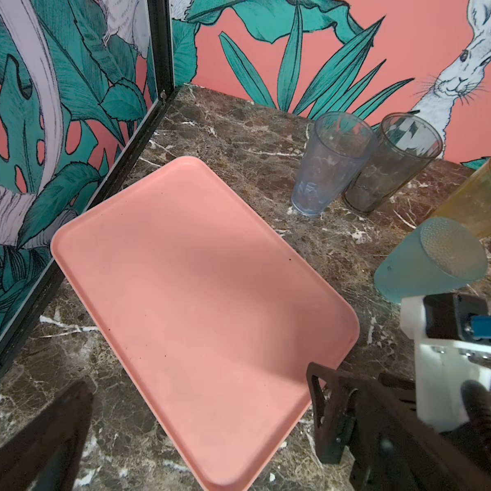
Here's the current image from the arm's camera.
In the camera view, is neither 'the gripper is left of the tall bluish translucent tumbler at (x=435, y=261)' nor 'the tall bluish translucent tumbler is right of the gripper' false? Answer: yes
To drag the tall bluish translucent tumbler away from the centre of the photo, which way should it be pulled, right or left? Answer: right
